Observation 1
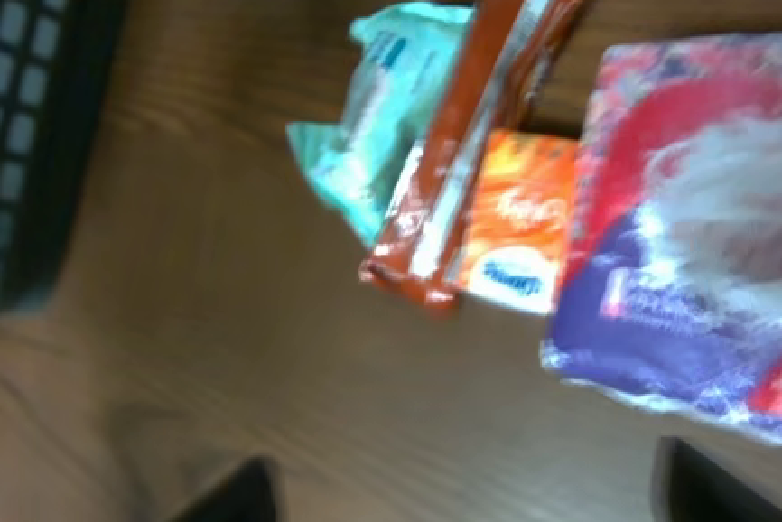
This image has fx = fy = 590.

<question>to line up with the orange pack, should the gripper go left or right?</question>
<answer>Right.</answer>
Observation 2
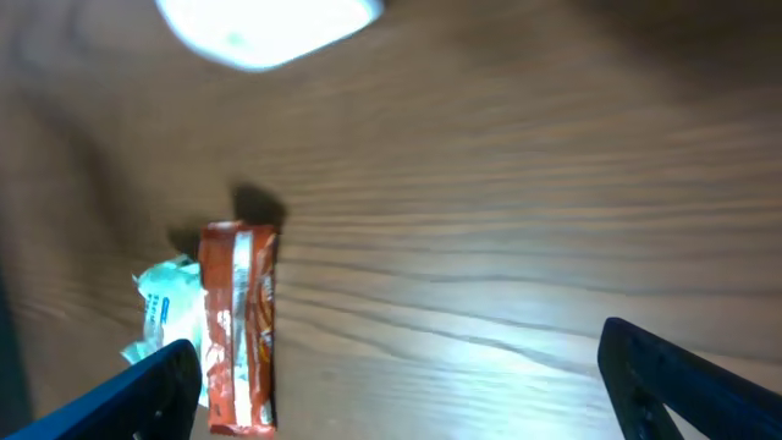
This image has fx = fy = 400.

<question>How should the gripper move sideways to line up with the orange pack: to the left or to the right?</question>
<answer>Left.</answer>
